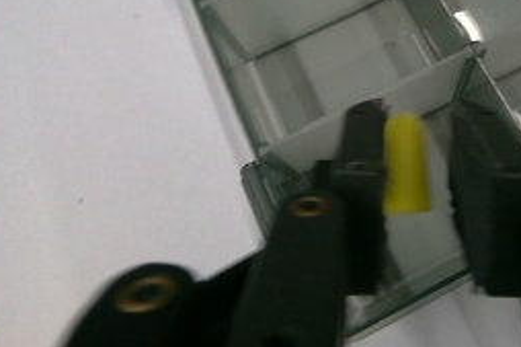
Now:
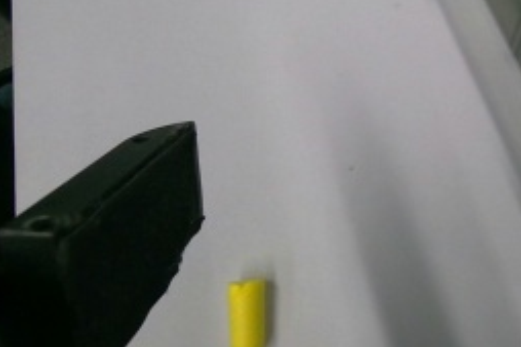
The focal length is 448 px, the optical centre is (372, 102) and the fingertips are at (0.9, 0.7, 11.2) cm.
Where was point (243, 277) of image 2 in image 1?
out of view
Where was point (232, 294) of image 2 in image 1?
out of view
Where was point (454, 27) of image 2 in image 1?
[191, 34]
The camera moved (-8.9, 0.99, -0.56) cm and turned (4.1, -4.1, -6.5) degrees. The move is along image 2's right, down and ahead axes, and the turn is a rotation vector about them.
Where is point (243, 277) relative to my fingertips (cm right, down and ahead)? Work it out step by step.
Match in image 1: out of view, so can't triangulate
Estimated depth ~ 15.8 cm
Right of the camera = (x - centre x) * depth / focal length = (243 - 372) * 15.8 / 448 = -4.5 cm
Down from the camera = (y - centre y) * depth / focal length = (277 - 102) * 15.8 / 448 = 6.2 cm
Offset = (right, down, depth) - fingertips = (-4.5, 6.2, 15.8) - (0.9, 0.7, 11.2) = (-5.4, 5.5, 4.6) cm
If I closed now, would that point be between the fingertips? no
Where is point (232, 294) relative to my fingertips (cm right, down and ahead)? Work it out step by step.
Match in image 1: out of view, so can't triangulate
Estimated depth ~ 14.7 cm
Right of the camera = (x - centre x) * depth / focal length = (232 - 372) * 14.7 / 448 = -4.6 cm
Down from the camera = (y - centre y) * depth / focal length = (294 - 102) * 14.7 / 448 = 6.3 cm
Offset = (right, down, depth) - fingertips = (-4.6, 6.3, 14.7) - (0.9, 0.7, 11.2) = (-5.5, 5.6, 3.5) cm
If I closed now, would that point be between the fingertips? no
